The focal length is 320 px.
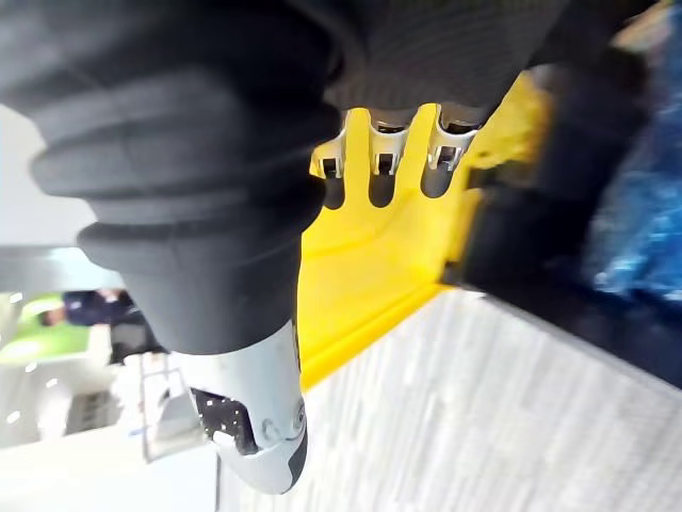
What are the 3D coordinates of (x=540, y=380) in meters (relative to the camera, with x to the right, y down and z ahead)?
(0.362, 0.195, 0.558)

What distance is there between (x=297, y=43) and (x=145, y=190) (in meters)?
0.031

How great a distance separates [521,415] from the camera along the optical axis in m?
0.586

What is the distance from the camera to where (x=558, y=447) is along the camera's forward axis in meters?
0.539

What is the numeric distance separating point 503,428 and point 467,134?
2.181ft

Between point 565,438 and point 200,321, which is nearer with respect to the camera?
point 200,321

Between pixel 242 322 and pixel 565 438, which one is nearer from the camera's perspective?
pixel 242 322

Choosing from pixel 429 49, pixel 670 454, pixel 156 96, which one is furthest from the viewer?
pixel 670 454

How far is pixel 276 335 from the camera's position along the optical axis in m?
0.072

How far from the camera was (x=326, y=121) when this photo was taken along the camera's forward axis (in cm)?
5.8

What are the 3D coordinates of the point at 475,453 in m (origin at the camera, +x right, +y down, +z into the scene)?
(0.294, 0.381, 0.657)

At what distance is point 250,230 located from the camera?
5.4cm

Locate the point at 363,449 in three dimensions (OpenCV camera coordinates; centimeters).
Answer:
(9.0, 51.9, 91.9)

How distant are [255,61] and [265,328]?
0.048m

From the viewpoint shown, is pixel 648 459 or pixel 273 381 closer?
pixel 273 381

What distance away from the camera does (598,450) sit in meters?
0.498

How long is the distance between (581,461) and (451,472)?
0.895 ft

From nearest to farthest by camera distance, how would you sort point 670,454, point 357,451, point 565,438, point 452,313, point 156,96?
point 156,96 < point 670,454 < point 565,438 < point 452,313 < point 357,451

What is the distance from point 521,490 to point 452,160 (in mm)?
704

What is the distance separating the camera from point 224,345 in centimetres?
6.7

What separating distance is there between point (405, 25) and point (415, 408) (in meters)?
0.838

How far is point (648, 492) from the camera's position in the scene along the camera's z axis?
0.448 meters

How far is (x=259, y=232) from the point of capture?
55 millimetres
